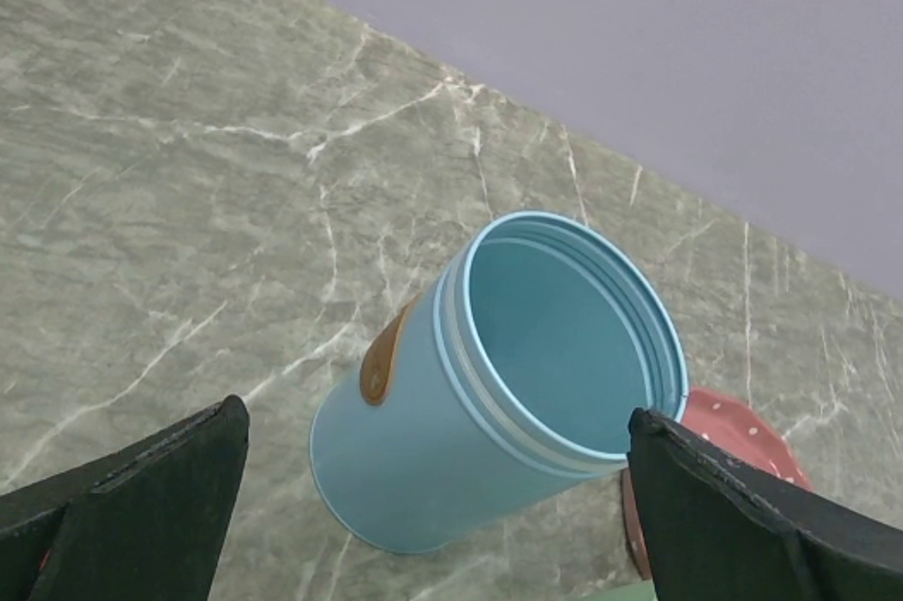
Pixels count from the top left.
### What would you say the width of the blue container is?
The blue container: about 0.090 metres.

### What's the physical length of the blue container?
Around 0.183 metres, longest side.

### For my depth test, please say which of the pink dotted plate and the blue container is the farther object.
Looks like the pink dotted plate.

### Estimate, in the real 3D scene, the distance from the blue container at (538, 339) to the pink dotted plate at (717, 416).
Roughly 0.242 metres in a straight line.

